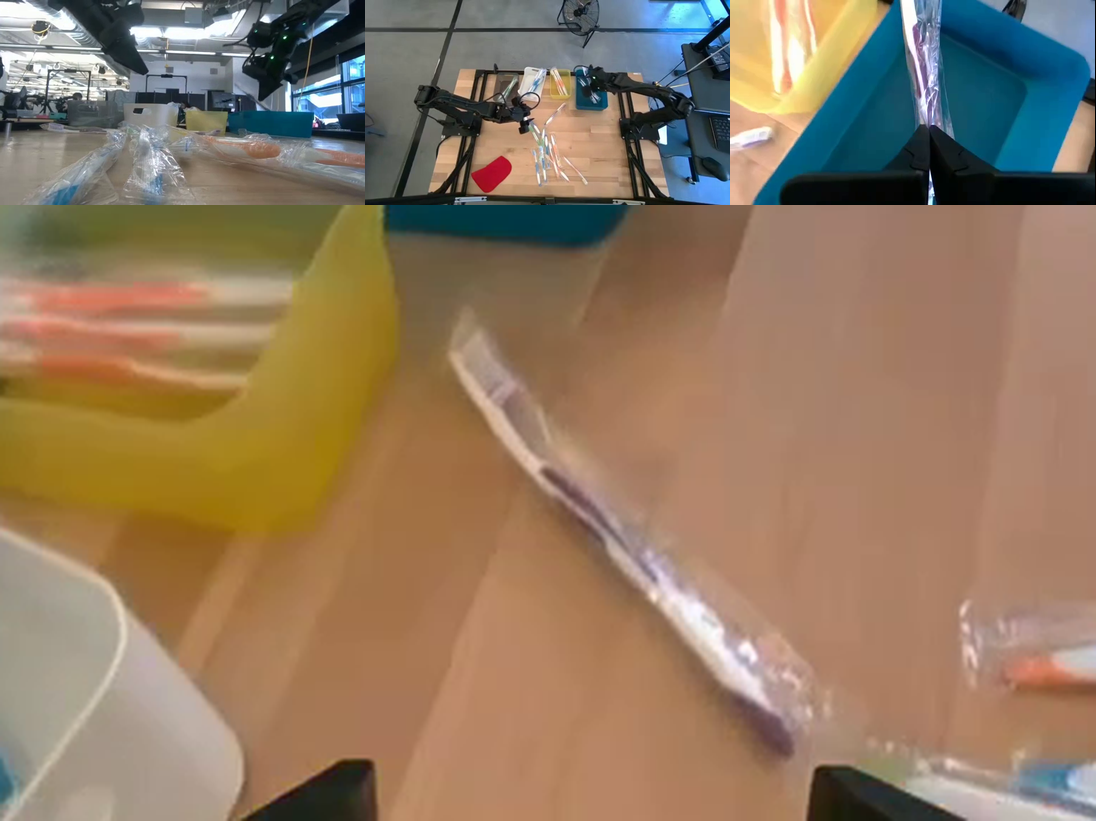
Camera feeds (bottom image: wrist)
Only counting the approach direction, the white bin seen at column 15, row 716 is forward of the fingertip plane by 175mm.
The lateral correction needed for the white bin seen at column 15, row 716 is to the left.
